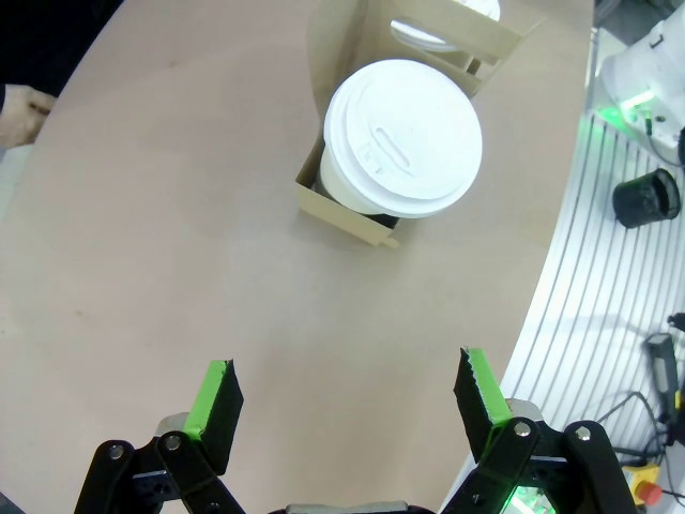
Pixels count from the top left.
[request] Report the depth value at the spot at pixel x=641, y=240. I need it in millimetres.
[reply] 592 mm.
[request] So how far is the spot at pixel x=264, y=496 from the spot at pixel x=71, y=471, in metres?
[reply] 0.239 m.
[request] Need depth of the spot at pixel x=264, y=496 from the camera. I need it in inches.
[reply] 13.5 in.
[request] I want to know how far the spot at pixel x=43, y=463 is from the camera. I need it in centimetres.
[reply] 32.3 cm.
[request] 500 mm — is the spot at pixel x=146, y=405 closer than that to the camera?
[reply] Yes.
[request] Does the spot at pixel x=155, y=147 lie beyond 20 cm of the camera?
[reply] Yes.
